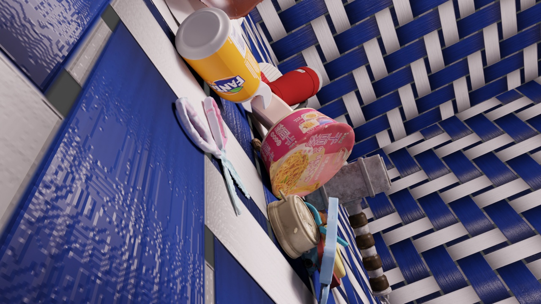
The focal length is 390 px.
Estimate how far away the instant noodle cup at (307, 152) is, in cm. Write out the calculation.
Opposite edges: (259, 150), (352, 150)
Real size parallel to the image plane ≈ 16.6 cm
Size in the image = 352 - 259 = 93 px
Depth = focal length * real size / size in the image = 390 * 16.6 / 93 = 69.6 cm
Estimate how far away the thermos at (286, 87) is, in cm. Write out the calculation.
Opposite edges: (261, 80), (322, 86)
Real size parallel to the image plane ≈ 15.5 cm
Size in the image = sqrt((322 - 261)^2 + (86 - 80)^2) = 61 px
Depth = focal length * real size / size in the image = 390 * 15.5 / 61 = 99.1 cm
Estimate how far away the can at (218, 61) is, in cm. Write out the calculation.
Opposite edges: (186, 16), (257, 92)
Real size parallel to the image plane ≈ 14.8 cm
Size in the image = sqrt((257 - 186)^2 + (92 - 16)^2) = 104 px
Depth = focal length * real size / size in the image = 390 * 14.8 / 104 = 55.5 cm
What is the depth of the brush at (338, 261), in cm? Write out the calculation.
Opposite edges: (321, 233), (332, 288)
Real size parallel to the image plane ≈ 12.0 cm
Size in the image = sqrt((332 - 321)^2 + (288 - 233)^2) = 56 px
Depth = focal length * real size / size in the image = 390 * 12.0 / 56 = 83.6 cm
